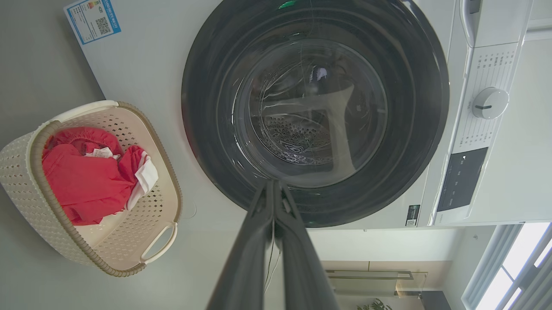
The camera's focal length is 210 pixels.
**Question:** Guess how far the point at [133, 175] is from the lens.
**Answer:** The camera is 36.1 cm from the point at [133, 175].

